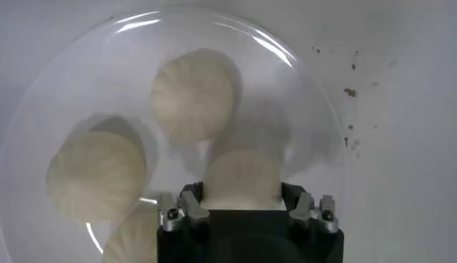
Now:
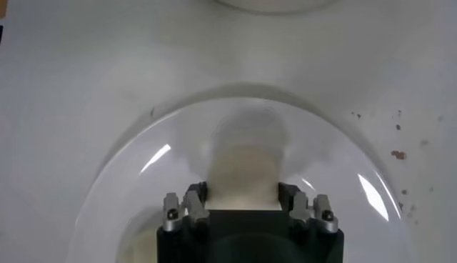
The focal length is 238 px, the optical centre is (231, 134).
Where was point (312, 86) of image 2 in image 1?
[276, 16]
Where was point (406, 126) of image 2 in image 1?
[361, 67]
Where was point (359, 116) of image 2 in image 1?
[318, 51]
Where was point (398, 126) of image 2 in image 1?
[353, 66]
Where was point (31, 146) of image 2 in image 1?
out of view
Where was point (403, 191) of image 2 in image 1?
[350, 127]
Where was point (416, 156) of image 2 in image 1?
[366, 96]
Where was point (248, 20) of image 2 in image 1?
out of view
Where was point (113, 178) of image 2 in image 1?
[60, 78]
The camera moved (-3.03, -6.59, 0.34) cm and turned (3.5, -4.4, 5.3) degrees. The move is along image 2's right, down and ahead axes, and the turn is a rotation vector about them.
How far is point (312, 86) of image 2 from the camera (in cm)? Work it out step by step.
Match in image 1: (276, 16)
Lens distortion: small
Without the rotation = (276, 16) rotated by (-3.5, 4.4, -5.3) degrees = (283, 28)
Disparity in y = 28 − 86 = -58 px
Pixels from centre = 28 − 134 = -106 px
Depth = (focal length × move down − pixels from centre × move ahead) / disparity = (238 × (-6.59) − (-106) × 0.34) / (-58) = (-1568.42 − (-36.04)) / (-58) = -1532.38 / (-58) = 26.4 cm
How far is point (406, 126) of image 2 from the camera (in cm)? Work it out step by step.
Match in image 1: (361, 67)
Lens distortion: small
Without the rotation = (361, 67) rotated by (-3.5, 4.4, -5.3) degrees = (377, 67)
Disparity in y = 67 − 126 = -59 px
Pixels from centre = 67 − 134 = -67 px
Depth = (focal length × move down − pixels from centre × move ahead) / disparity = (238 × (-6.59) − (-67) × 0.34) / (-59) = (-1568.42 − (-22.78)) / (-59) = -1545.64 / (-59) = 26.2 cm
